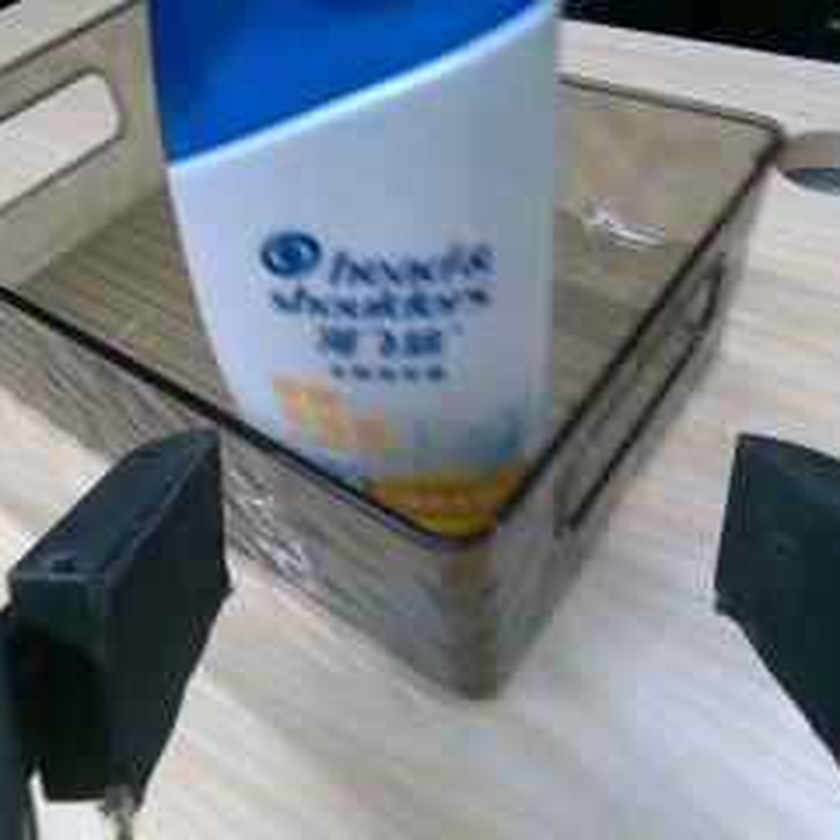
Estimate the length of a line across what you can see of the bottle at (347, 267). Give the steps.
Actual span ≈ 5.5 cm
Opposite edges: (190, 267), (551, 267)
Span in pixels = 551 - 190 = 361 px
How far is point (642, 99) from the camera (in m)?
0.218
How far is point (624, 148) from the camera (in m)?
0.231
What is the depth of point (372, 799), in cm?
17.6
